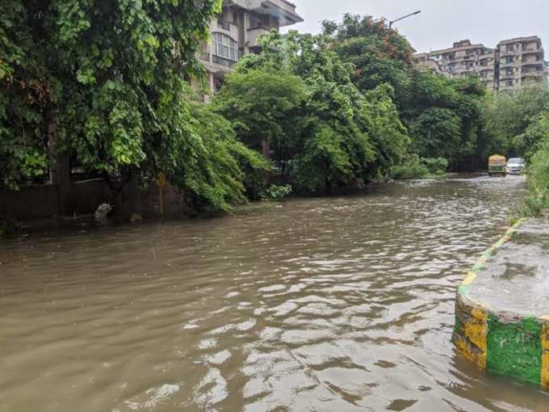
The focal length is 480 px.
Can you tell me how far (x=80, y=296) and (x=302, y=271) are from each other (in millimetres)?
2817

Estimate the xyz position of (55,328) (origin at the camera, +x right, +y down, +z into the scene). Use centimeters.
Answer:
(-196, 109, 425)

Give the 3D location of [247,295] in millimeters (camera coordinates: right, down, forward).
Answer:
(-305, 1007, 5367)

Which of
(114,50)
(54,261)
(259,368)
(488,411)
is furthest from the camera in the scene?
(114,50)

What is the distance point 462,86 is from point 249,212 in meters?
38.6

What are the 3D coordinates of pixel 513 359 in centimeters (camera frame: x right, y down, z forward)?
(156, 100, 310)

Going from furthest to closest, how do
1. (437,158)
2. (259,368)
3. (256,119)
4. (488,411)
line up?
(437,158), (256,119), (259,368), (488,411)

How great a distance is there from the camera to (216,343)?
3.92 meters

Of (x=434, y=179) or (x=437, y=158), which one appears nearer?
(x=434, y=179)

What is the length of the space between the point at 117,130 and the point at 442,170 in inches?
1435

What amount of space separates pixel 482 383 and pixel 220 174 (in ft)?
37.6

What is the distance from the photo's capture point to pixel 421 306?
4.84 meters

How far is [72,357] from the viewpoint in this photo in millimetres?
3611

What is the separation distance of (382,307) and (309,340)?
1.19 meters

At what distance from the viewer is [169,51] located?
9.61 m

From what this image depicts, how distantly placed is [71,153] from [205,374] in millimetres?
8665

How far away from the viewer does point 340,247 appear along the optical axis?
27.6ft

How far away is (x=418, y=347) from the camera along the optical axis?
379cm

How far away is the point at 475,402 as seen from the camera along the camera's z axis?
9.53 feet

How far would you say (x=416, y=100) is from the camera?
42.5 meters

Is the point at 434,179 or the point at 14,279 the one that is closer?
the point at 14,279

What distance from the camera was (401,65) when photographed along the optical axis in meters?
41.0

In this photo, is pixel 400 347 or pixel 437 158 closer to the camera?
pixel 400 347
